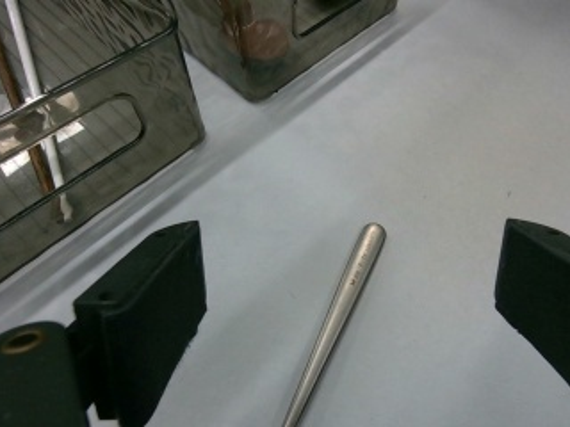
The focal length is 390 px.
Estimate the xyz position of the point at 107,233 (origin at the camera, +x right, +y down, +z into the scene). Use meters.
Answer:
(-0.092, 0.011, 0.211)

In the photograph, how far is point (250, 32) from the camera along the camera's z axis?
8.07 inches

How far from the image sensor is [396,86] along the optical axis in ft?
0.837

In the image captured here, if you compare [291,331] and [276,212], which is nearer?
[291,331]

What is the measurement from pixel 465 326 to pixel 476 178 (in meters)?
0.089

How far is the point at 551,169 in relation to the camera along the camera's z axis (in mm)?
220

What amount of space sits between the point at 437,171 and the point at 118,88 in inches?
6.75

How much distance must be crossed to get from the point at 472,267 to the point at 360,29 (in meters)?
0.185

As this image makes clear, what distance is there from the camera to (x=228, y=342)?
0.183 meters

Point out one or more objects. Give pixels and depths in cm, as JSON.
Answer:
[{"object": "metal utensil", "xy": [341, 312], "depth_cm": 18.4}]

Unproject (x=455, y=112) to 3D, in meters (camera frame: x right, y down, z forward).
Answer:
(0.112, -0.066, 0.243)

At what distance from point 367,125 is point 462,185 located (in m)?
0.069

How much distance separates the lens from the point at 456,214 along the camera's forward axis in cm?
20.9

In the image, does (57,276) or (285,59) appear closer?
(57,276)

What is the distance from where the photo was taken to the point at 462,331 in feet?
0.588

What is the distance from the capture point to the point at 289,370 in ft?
0.575

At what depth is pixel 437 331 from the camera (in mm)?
180

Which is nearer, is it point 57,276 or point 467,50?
point 57,276
